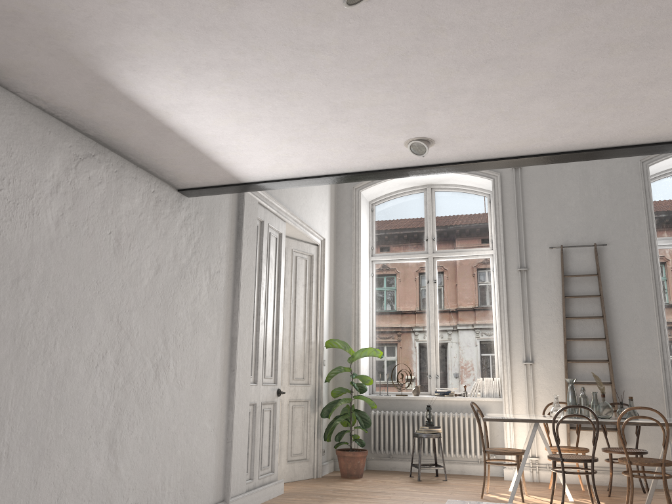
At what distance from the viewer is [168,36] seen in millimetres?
2408

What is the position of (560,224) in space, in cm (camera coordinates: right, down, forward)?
(282, -41, 731)

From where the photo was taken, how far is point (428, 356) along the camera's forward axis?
7920 mm

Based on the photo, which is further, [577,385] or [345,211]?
[345,211]

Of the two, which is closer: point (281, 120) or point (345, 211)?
point (281, 120)

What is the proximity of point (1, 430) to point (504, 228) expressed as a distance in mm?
6170

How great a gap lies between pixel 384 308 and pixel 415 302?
17.2 inches

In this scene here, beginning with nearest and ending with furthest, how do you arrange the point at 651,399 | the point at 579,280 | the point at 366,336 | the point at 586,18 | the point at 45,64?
the point at 586,18
the point at 45,64
the point at 651,399
the point at 579,280
the point at 366,336

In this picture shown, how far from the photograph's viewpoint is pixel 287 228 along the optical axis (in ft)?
21.9

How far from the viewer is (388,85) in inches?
109

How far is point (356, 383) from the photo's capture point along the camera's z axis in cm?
714

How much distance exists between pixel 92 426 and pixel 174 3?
7.74ft

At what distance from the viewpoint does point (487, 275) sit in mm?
7935

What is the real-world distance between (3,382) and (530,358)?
5.84m

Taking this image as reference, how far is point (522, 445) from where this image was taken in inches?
272

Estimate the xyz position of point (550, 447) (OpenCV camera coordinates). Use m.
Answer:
(2.30, 2.04, 6.23)

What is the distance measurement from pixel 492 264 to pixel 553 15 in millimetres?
5930

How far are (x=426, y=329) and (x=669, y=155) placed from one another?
12.2 feet

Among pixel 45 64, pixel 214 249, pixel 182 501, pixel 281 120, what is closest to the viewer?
pixel 45 64

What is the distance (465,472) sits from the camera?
7.25m

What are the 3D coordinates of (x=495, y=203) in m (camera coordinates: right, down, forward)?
(2.08, -0.69, 7.59)

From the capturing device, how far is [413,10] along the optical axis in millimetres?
2222

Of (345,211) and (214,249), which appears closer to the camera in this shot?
(214,249)
